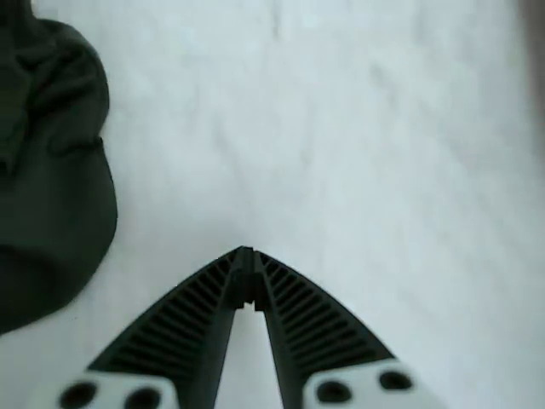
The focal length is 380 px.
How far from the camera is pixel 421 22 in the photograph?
130 millimetres

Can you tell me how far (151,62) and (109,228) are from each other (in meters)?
0.061

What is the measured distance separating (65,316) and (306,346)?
0.104 m

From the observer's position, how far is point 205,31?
0.137 metres

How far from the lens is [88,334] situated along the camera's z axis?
144mm

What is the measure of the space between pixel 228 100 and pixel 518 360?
0.436 feet

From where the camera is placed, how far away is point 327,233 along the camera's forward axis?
0.441 feet

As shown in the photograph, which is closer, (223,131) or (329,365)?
(329,365)

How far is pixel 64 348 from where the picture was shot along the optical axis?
145 millimetres

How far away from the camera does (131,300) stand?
0.142 meters

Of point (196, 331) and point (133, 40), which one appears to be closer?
point (196, 331)

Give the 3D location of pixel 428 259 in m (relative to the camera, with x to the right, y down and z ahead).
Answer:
(0.053, 0.019, 0.131)

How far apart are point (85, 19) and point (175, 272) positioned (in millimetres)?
99

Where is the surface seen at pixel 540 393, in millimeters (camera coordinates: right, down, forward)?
(91, 64, 129)

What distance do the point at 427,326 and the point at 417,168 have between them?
54 millimetres

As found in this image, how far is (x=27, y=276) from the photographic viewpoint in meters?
0.126

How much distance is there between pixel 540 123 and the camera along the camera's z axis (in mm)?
127

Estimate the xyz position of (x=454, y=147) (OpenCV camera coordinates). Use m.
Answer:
(0.061, -0.019, 0.130)

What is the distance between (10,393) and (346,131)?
6.35 inches

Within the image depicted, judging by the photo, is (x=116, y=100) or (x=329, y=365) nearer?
(x=329, y=365)

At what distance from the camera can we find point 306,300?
10.0 centimetres
